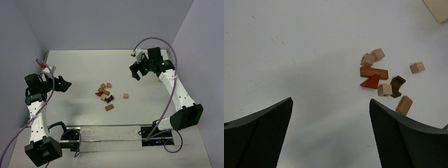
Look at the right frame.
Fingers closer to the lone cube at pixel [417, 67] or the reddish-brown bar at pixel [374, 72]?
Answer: reddish-brown bar
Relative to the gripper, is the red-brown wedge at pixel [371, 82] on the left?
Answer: No.
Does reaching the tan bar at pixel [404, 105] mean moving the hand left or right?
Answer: right
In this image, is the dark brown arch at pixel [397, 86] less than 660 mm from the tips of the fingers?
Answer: Yes.
